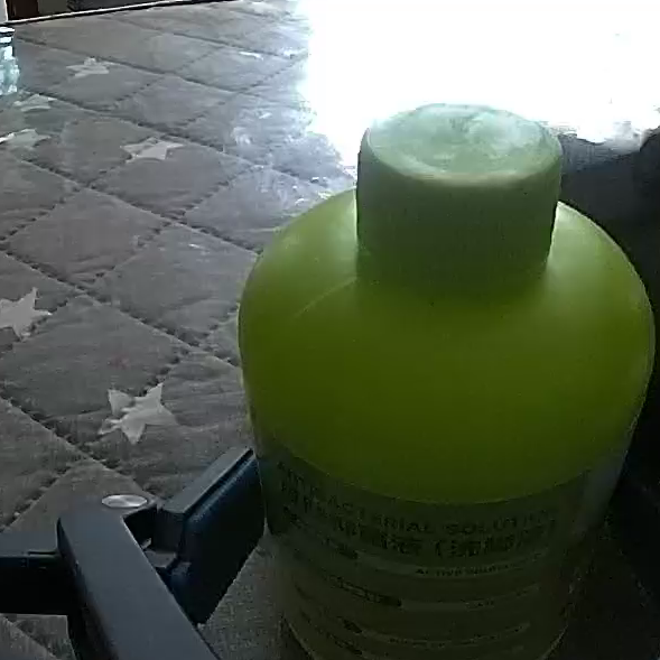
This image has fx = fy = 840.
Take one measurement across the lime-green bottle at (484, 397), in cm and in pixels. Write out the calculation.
Physical span ≈ 5.5 cm
Endpoints: (247, 397), (644, 397)
Apparent span = 644 − 247 = 397 px
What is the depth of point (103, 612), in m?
0.072
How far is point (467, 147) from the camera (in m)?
0.102
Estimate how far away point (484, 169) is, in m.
0.098
